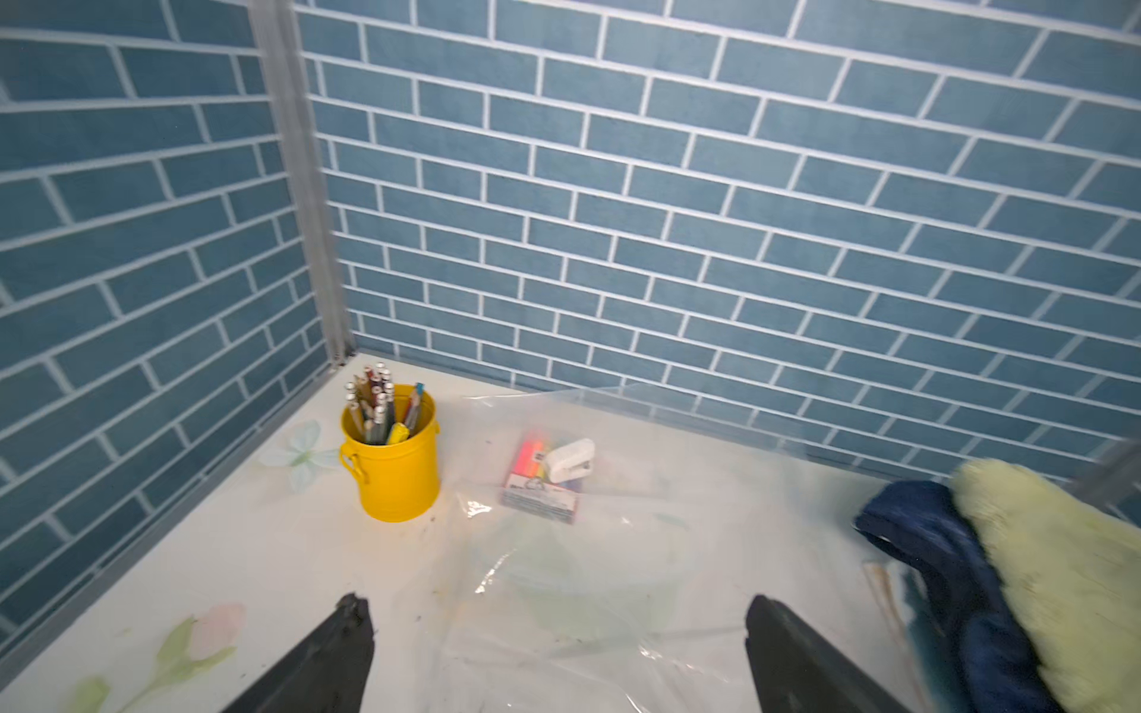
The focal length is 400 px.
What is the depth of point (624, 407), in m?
0.650
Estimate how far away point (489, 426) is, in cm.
57.8
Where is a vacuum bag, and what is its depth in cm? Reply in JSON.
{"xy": [586, 586], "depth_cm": 42.1}
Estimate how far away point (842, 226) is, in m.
0.475
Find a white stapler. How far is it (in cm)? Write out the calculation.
Pixel: (567, 460)
Edges: (545, 470), (595, 454)
Apparent span = √((595 - 545)² + (470 - 454)²) = 52 px
Real span ≈ 7.4 cm
Depth = focal length × real span / apparent span = 400 × 7.4 / 52 = 56.9 cm
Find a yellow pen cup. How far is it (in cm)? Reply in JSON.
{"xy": [393, 468], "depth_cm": 40.2}
